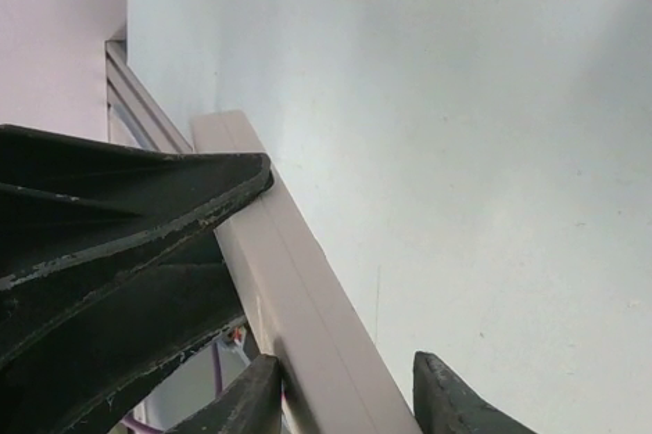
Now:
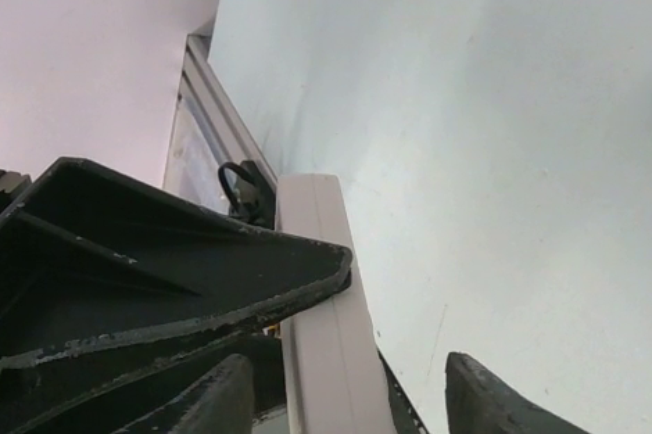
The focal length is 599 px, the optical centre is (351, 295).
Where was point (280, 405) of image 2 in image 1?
moved
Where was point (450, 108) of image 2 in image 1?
[350, 69]
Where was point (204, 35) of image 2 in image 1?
[120, 39]
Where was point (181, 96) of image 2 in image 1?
[110, 105]
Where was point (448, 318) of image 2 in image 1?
[384, 279]
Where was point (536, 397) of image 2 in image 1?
[473, 342]
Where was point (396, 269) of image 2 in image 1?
[329, 240]
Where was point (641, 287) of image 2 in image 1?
[547, 214]
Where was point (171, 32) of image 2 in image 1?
[89, 41]
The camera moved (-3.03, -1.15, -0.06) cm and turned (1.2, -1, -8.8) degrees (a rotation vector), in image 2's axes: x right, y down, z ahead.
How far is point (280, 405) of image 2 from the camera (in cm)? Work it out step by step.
Match in image 1: it moved, so can't triangulate
Depth ≈ 17.0 cm
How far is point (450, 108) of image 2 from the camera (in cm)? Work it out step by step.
Match in image 1: (350, 69)
Lens distortion: small
Corrected for the turn = (350, 69) rotated by (-1.2, 1, 8.8) degrees = (394, 86)
Parallax in x = 394 - 450 = -56 px
Pixels from centre = 394 - 351 = 43 px
Depth = (focal length · move right - pixels from centre · move ahead) / parallax = (599 · (-3.03) - 43 · (-0.06)) / (-56) = (-1814.97 - (-2.58)) / (-56) = -1812.39 / (-56) = 32.4 cm
